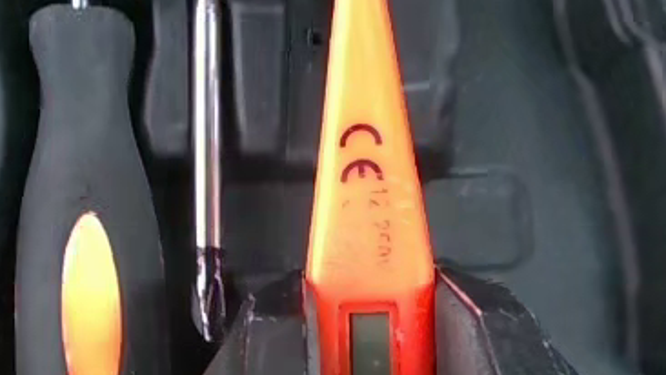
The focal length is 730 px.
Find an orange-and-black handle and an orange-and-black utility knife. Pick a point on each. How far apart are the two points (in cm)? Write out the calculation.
Orange-and-black handle: pixel (91, 308), depth ≈ 10.6 cm
Orange-and-black utility knife: pixel (372, 259), depth ≈ 9.2 cm
Difference across the image ≈ 4.1 cm
Depth difference = 10.6 − 9.2 = 1.4 cm
Distance = √(difference across the image² + depth difference²) = √(4.1² + 1.4²) = 4.3 cm
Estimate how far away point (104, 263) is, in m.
0.109
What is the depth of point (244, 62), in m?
0.128
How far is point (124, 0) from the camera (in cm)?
12.9
